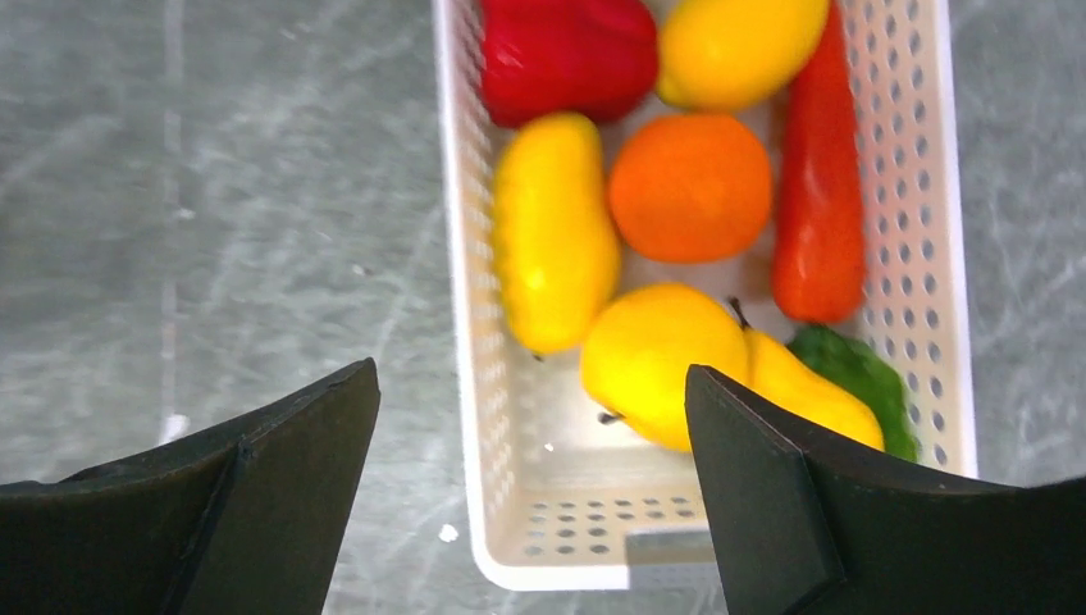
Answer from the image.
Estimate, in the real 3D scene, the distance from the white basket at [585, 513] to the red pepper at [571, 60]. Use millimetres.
Best guess: 219 millimetres.

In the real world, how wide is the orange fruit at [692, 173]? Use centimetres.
7.3 centimetres or so.

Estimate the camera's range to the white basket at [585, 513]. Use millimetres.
The white basket at [585, 513] sits about 282 millimetres away.

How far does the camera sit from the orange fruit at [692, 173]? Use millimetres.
Around 245 millimetres.

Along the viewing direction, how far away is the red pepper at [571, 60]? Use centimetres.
I'd say 25.2 centimetres.

